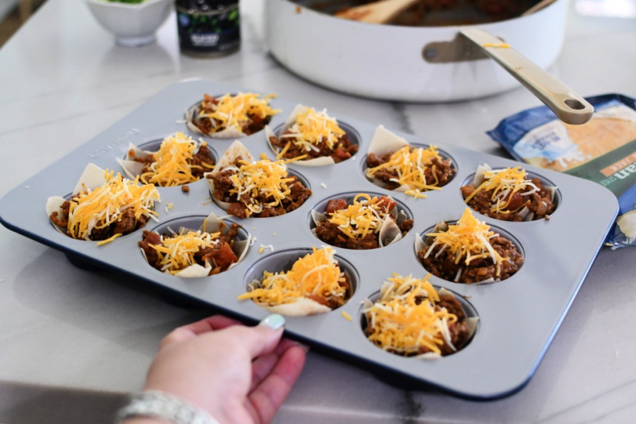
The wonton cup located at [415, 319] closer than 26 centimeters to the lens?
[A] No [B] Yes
[A]
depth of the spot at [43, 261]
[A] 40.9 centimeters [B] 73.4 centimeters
[B]
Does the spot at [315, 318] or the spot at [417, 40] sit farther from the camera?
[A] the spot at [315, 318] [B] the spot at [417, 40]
[B]
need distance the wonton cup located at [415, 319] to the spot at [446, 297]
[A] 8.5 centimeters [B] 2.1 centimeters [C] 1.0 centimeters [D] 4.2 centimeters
[D]
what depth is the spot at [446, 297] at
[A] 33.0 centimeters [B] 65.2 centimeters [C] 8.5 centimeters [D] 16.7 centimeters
[B]
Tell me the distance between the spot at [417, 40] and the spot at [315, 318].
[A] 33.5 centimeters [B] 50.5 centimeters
[A]
